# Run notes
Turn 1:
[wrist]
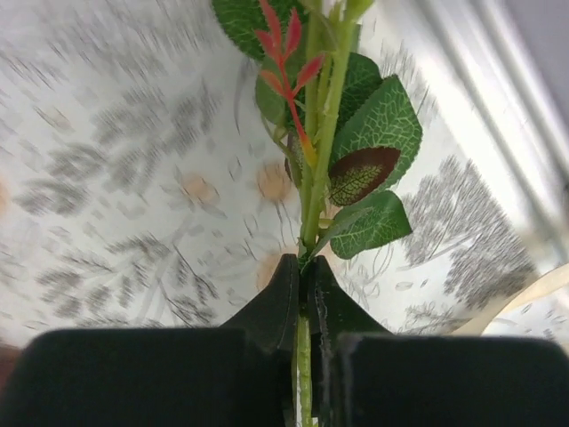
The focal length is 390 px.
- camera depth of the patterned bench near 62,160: 7.3 in
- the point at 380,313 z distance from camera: 8.2 in
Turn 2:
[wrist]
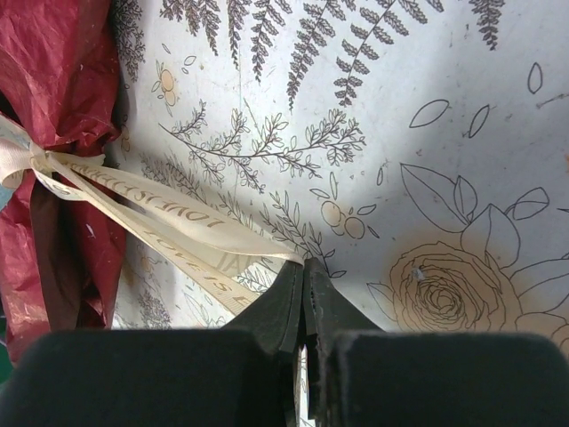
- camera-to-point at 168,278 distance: 9.9 in
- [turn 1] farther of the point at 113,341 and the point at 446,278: the point at 446,278
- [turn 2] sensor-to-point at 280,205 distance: 6.1 in
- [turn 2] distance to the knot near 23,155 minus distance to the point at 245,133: 3.0 in
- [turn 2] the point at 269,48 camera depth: 5.3 in
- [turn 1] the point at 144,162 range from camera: 7.4 in
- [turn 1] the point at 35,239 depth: 7.7 in
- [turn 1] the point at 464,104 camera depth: 7.4 in
